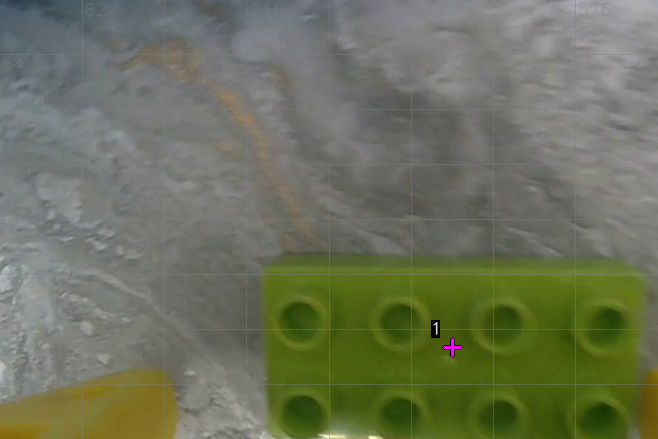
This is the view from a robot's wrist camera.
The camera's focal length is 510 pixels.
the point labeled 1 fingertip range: 0.7 inches.
